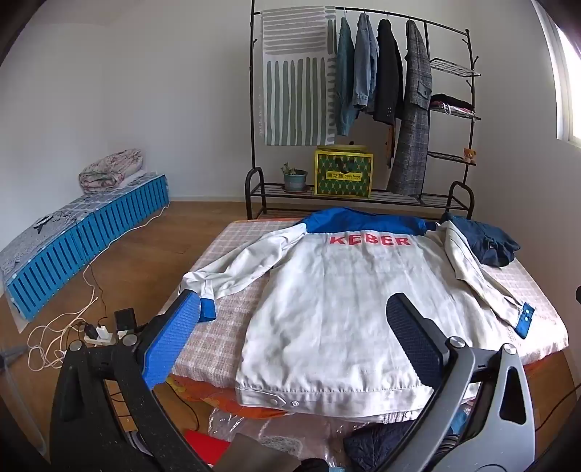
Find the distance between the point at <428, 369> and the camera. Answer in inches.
2.6 inches.
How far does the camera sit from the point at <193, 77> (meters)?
1.270 meters.
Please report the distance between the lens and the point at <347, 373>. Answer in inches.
11.5 inches.
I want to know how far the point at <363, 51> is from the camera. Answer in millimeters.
743 millimeters.
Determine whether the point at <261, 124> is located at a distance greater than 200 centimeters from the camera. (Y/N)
N.
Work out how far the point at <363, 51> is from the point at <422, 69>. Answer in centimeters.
31.4 centimeters.
